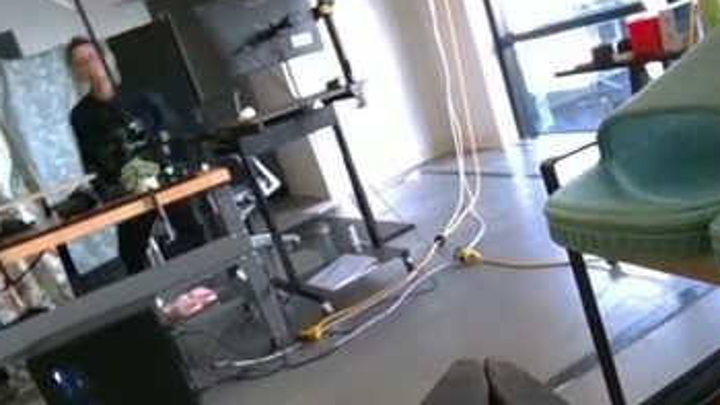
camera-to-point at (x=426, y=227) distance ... 3.73 m.
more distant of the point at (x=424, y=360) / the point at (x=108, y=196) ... The point at (x=108, y=196).
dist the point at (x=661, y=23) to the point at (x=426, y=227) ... 1.66 m.
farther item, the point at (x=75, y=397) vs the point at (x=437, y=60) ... The point at (x=437, y=60).
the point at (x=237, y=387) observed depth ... 2.71 m.
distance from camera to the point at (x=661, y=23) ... 2.52 m.
